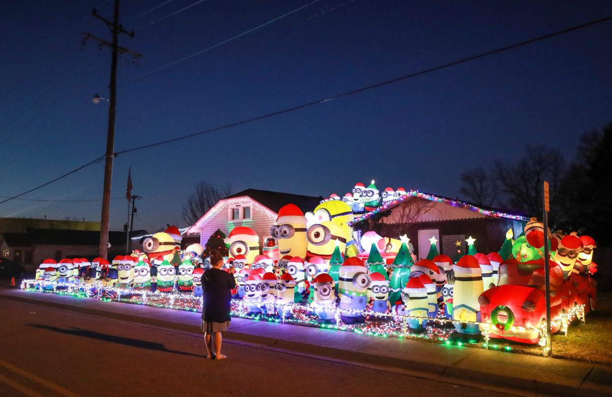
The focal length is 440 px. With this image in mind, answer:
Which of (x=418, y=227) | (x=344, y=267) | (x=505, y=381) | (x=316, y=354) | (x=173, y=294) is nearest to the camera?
(x=505, y=381)

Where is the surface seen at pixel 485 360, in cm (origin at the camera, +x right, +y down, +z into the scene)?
(276, 250, 674)

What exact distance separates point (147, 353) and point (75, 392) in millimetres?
2217

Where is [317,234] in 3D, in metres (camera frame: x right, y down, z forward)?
(0.36, 1.18, 14.30)

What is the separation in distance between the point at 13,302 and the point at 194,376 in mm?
13105

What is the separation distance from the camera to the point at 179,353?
7.75 meters

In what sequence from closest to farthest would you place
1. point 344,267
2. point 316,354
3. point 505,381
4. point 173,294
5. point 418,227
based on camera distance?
1. point 505,381
2. point 316,354
3. point 344,267
4. point 173,294
5. point 418,227

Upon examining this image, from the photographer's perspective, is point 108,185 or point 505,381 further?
point 108,185

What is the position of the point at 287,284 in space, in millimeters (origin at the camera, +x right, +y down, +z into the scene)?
(-456, 2136, 10828)

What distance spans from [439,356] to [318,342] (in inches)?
90.0

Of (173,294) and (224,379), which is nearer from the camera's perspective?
(224,379)

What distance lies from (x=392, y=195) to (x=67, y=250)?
37.2 m

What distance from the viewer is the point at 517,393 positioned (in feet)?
18.6

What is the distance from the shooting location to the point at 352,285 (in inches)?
388

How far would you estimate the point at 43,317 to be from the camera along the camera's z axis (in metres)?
12.0

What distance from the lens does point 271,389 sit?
577cm

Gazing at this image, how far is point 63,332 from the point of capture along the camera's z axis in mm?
9742

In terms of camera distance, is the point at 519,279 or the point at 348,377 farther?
the point at 519,279

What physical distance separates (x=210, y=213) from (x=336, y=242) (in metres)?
18.1

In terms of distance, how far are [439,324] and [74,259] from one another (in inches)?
631

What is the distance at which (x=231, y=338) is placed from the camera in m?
9.28

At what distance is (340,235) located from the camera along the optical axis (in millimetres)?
14805

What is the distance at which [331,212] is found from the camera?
50.4ft
